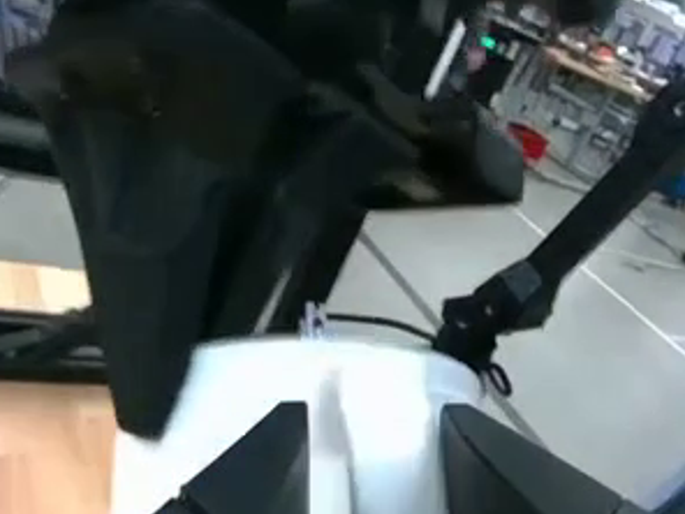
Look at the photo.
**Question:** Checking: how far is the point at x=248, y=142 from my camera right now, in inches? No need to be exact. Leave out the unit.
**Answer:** 6

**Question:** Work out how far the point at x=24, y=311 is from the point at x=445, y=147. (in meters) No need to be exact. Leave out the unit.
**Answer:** 0.53

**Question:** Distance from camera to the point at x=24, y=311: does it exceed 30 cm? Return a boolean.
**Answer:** True

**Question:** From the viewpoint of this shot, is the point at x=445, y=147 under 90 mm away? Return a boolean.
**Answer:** False

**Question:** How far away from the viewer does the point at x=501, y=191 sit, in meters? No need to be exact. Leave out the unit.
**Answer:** 0.21

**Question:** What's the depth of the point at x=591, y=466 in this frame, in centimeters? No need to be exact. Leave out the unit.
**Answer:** 282

